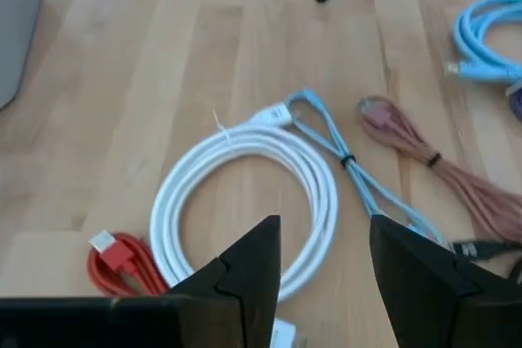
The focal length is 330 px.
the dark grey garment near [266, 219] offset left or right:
dark grey garment not visible
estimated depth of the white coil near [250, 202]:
246mm
